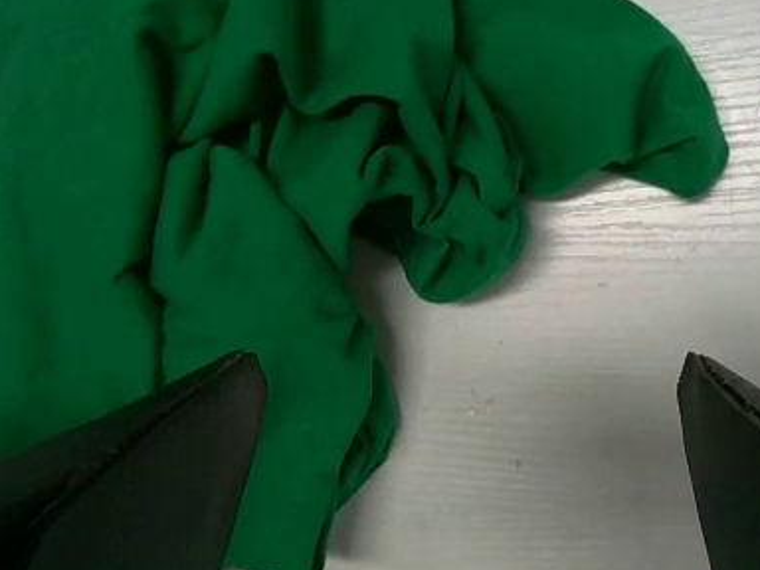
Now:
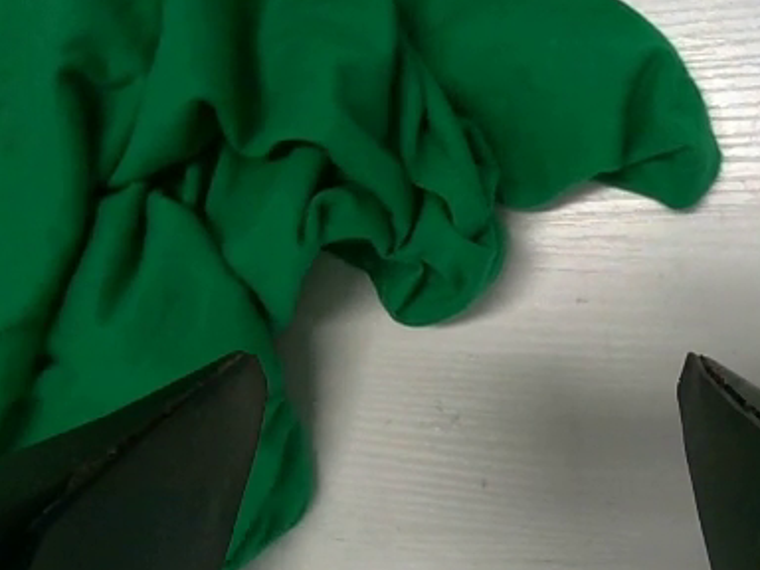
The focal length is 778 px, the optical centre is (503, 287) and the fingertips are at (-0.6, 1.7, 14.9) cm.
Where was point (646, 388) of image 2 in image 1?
[664, 374]
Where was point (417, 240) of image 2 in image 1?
[447, 214]
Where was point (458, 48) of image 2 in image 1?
[489, 48]
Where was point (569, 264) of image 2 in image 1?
[588, 251]
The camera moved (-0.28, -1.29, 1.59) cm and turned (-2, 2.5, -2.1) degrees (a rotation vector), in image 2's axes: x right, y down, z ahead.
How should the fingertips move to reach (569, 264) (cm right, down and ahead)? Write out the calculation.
Match in image 1: (588, 251)
Lens distortion: small
Corrected for the turn = (588, 251) rotated by (2, -2.5, 2.1) degrees = (556, 226)
Parallax in y = 226 - 264 = -38 px
Pixels from centre = 226 - 287 = -61 px
Depth = (focal length * move down - pixels from centre * move ahead) / parallax = (778 * (-1.29) - (-61) * 1.59) / (-38) = (-1003.62 - (-96.99)) / (-38) = -906.63 / (-38) = 23.9 cm
Right of the camera = (x - centre x) * depth / focal length = (569 - 503) * 23.9 / 778 = 2.0 cm
Down from the camera = (y - centre y) * depth / focal length = (264 - 287) * 23.9 / 778 = -0.7 cm
From the fingertips = (right, down, depth) - fingertips = (2.0, -0.7, 23.9) - (-0.6, 1.7, 14.9) = (2.6, -2.4, 9.0) cm
Between the fingers? no
